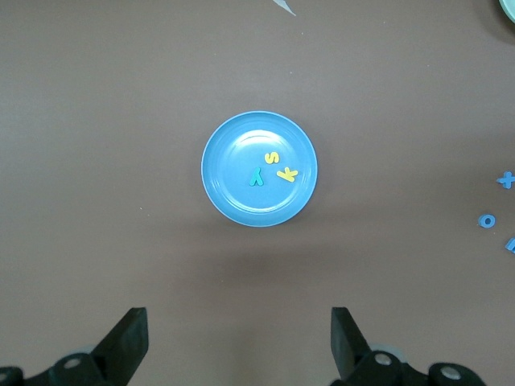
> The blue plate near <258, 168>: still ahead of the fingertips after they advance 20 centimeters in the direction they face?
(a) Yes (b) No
(a)
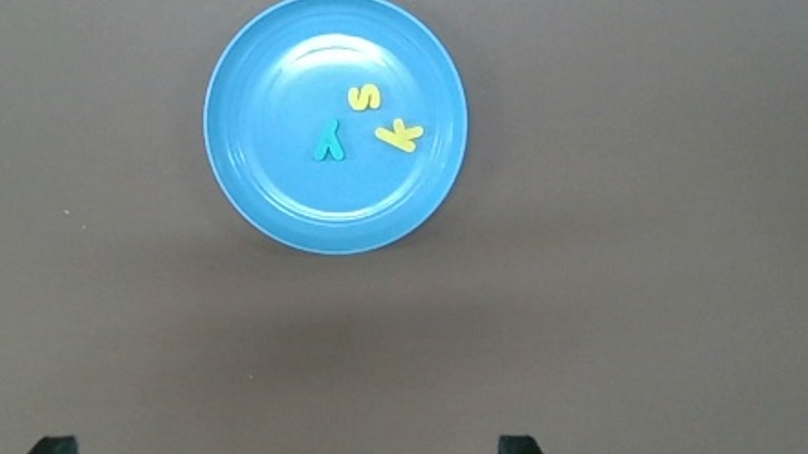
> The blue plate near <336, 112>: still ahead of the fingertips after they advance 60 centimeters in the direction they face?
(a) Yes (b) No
(b)
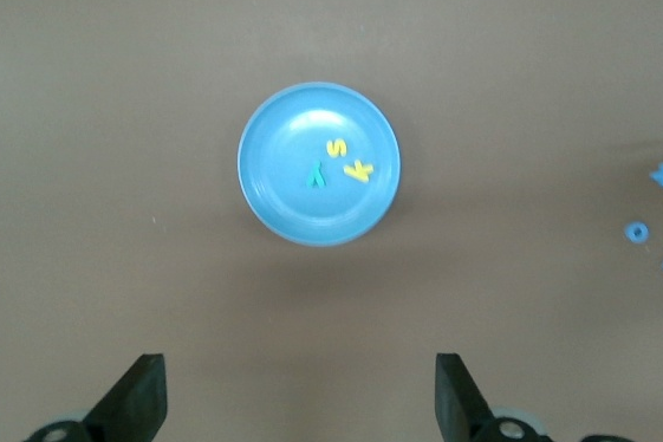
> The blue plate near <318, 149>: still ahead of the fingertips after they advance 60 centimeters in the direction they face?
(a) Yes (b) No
(b)
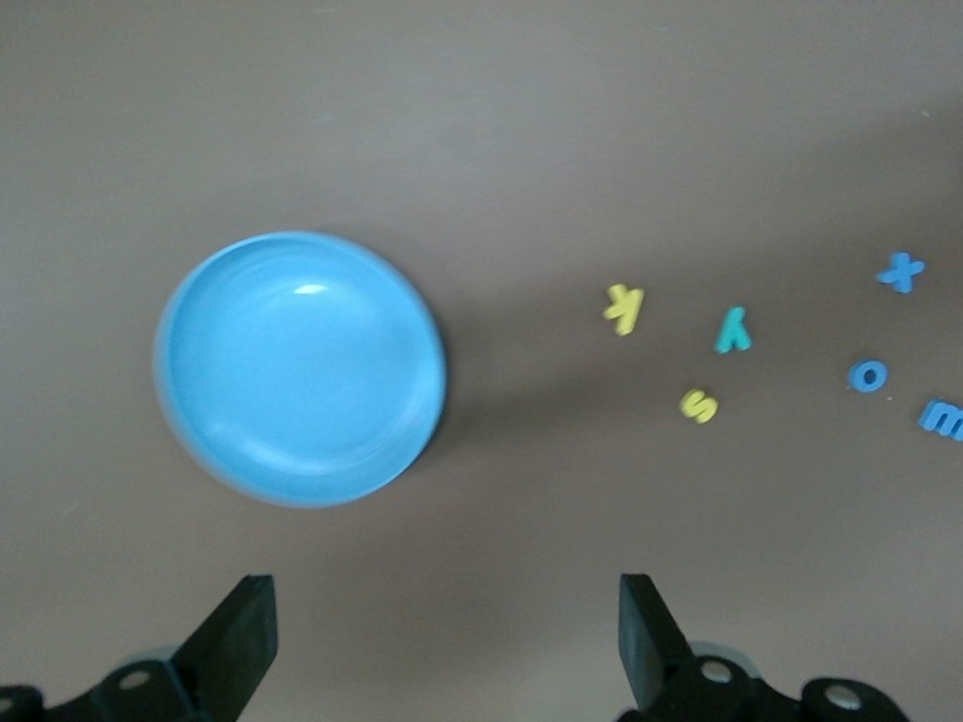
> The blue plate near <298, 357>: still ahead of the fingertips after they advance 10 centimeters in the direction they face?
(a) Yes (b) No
(a)
